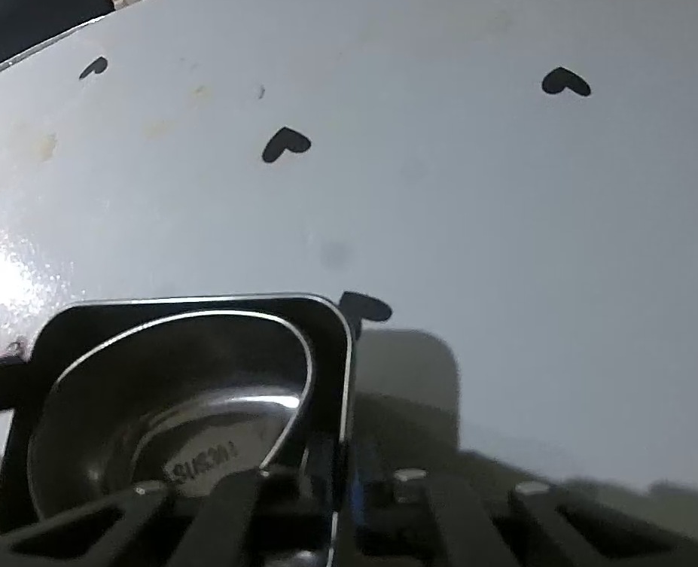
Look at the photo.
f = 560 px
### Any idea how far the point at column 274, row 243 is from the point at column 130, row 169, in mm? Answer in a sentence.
The point at column 274, row 243 and the point at column 130, row 169 are 123 millimetres apart.

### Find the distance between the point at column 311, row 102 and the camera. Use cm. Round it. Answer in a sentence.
Along the camera's viewing axis, the point at column 311, row 102 is 31 centimetres out.

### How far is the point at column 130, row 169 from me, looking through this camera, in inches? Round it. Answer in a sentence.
The range from the camera to the point at column 130, row 169 is 13 inches.

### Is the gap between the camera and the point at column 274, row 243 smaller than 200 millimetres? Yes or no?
No.

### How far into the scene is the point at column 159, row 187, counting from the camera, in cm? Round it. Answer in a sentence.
From where the picture was taken, the point at column 159, row 187 is about 30 centimetres away.

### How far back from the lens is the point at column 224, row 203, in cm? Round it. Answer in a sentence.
Relative to the camera, the point at column 224, row 203 sits at a depth of 29 centimetres.

